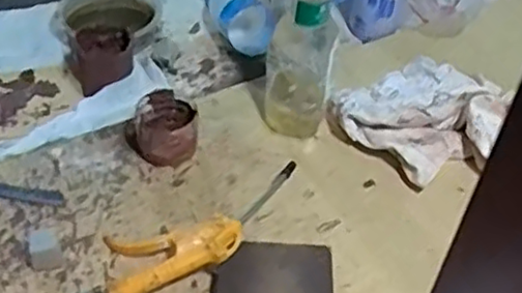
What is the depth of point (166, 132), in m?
0.696
